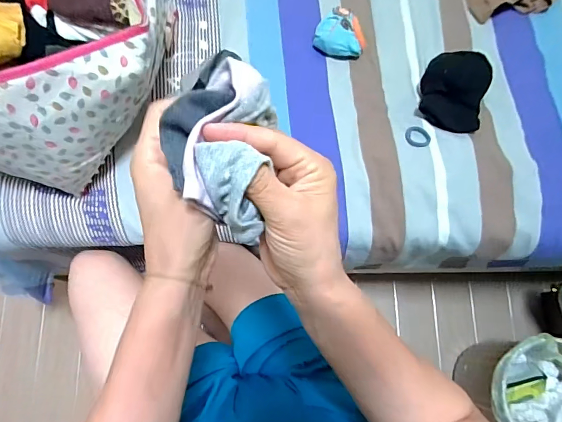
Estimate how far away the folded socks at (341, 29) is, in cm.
64.5
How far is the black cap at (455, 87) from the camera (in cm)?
62.8
